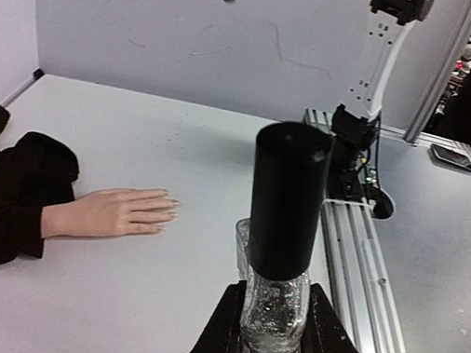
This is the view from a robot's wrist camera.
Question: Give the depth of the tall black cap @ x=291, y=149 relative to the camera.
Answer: Somewhere near 0.056 m.

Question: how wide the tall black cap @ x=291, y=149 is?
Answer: Something like 0.014 m.

